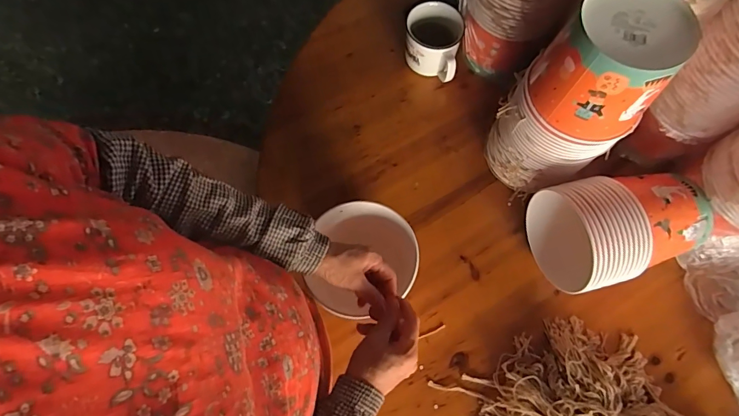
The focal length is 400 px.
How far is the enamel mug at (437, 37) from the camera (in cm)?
78.2
